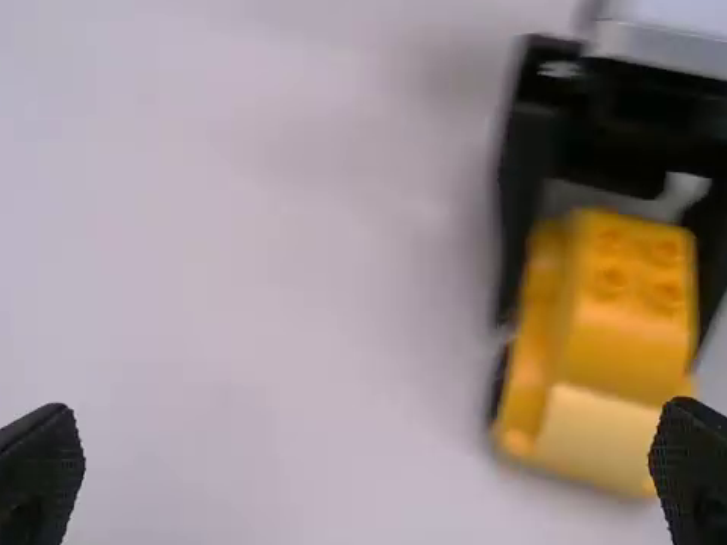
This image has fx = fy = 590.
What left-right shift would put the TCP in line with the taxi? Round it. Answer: 7 centimeters right
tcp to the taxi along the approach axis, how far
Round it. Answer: about 7 centimeters
